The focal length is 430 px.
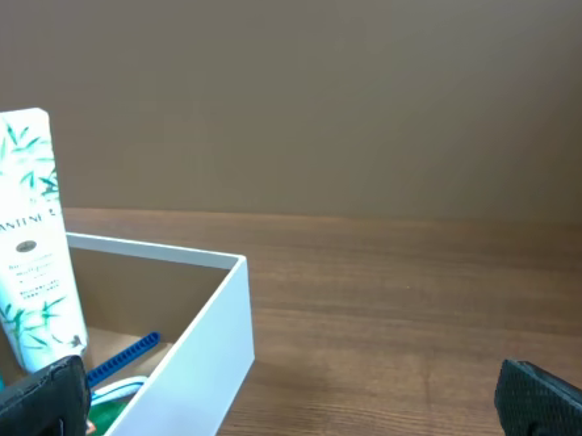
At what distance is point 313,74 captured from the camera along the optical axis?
21.43 inches

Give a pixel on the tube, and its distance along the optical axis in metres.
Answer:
(12, 237), 0.282 metres

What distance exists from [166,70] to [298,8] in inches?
7.45

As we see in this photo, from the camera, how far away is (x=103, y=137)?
0.616 m

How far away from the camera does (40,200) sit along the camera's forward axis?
0.290m

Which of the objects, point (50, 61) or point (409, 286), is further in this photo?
point (50, 61)

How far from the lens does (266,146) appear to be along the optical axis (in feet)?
1.951

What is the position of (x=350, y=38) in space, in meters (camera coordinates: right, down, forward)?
(0.073, -0.219, 0.520)

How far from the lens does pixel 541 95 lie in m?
0.524

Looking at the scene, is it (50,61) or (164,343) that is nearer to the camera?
(164,343)

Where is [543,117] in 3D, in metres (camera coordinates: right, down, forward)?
(0.325, -0.129, 0.536)

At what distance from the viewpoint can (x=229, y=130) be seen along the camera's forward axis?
59.1 cm

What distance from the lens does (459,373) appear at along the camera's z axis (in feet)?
1.123

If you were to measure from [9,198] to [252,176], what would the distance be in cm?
36.6

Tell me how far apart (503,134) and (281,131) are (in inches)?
11.57

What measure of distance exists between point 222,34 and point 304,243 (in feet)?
0.924

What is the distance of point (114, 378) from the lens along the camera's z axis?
34.4cm

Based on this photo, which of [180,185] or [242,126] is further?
[180,185]
